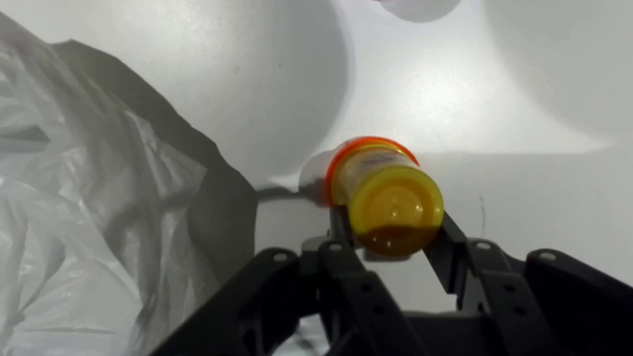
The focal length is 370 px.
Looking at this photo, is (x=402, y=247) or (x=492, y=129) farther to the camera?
(x=492, y=129)

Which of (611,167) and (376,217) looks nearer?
(376,217)

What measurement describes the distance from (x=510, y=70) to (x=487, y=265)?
0.12 m

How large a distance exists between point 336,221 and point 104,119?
0.10m

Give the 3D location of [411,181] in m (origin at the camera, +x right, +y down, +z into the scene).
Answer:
(0.036, 0.001, 0.141)

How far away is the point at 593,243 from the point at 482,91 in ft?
0.37

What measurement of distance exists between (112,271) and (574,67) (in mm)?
265

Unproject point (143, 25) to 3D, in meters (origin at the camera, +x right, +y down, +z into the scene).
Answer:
(-0.085, -0.075, 0.183)

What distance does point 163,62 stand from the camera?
0.615ft

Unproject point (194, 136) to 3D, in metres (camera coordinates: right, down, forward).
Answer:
(-0.064, -0.022, 0.196)

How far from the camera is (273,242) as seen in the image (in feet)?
0.69

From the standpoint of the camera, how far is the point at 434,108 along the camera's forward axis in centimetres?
19.5

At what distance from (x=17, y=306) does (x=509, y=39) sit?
0.970 feet

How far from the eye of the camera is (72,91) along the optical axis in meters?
0.14

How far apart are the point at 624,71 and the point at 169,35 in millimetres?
234

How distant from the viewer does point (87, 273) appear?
199mm

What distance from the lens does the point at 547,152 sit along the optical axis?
7.95 inches

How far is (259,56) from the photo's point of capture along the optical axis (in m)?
0.19

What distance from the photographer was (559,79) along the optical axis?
193 millimetres

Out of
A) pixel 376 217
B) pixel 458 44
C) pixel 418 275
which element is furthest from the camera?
pixel 418 275

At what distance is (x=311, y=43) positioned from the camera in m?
0.19

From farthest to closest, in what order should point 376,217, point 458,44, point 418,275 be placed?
1. point 418,275
2. point 458,44
3. point 376,217

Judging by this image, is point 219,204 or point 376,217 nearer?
point 376,217
